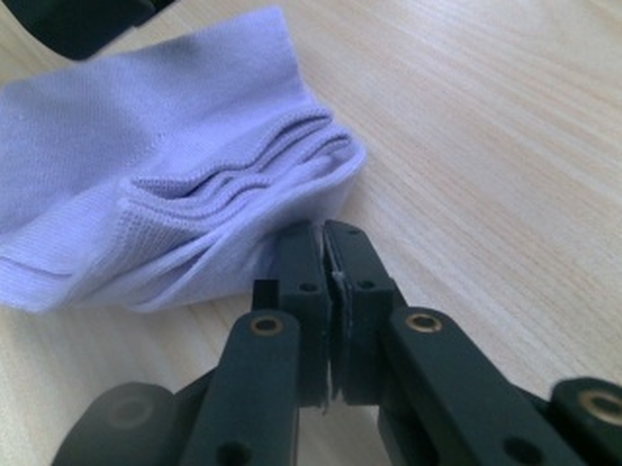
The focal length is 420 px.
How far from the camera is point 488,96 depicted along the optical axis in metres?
0.143

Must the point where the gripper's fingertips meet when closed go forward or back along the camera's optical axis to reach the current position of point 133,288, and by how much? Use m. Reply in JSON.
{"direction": "back", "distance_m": 0.033}

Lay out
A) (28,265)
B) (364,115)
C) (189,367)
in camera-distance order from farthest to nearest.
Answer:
(364,115), (189,367), (28,265)

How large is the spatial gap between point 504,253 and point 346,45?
0.094 meters

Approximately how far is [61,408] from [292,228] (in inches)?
2.96

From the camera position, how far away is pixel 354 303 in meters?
0.067

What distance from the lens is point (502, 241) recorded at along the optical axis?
11.9 cm

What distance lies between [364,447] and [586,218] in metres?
0.086

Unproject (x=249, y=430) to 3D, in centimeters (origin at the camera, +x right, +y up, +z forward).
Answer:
(-0.6, -2.1, 4.4)

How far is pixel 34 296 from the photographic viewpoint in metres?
0.079

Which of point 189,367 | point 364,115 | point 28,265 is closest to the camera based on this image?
point 28,265

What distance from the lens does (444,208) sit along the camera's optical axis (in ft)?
0.407

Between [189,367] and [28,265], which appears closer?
[28,265]

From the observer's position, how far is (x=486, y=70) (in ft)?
0.489

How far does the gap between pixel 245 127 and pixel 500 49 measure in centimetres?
9.8

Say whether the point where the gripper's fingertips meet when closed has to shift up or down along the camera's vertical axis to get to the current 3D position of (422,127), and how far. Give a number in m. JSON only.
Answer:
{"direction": "up", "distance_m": 0.041}

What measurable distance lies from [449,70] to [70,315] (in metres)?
0.144

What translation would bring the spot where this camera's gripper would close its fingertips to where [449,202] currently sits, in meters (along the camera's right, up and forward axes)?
(0.039, 0.015, 0.012)

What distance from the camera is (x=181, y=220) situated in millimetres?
80

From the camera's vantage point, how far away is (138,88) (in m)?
0.121

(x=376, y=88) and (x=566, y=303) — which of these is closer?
(x=566, y=303)

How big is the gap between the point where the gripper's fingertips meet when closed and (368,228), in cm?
2.0

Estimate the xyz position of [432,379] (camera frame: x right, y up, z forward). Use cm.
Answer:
(1.5, -1.8, 5.2)

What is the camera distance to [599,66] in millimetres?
148

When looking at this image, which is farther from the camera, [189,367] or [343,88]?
[343,88]

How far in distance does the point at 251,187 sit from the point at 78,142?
0.191 ft

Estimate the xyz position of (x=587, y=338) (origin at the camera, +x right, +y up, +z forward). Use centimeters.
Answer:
(6.6, -2.5, 10.6)
